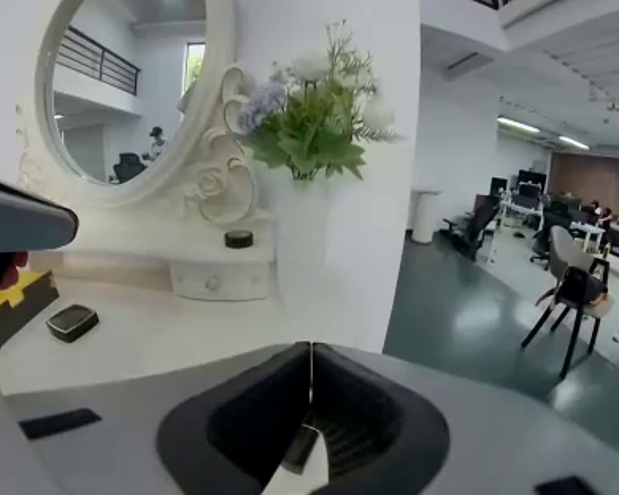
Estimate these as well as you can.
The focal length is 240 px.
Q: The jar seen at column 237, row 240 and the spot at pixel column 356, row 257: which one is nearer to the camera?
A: The jar seen at column 237, row 240
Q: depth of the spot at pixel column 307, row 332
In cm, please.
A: 34.8 centimeters
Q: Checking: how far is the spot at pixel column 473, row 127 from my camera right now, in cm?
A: 311.0 centimeters
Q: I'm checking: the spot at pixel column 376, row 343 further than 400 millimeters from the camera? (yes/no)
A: Yes
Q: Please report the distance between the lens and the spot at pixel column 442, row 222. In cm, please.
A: 350.2 centimeters
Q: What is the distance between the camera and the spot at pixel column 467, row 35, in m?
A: 1.537 meters
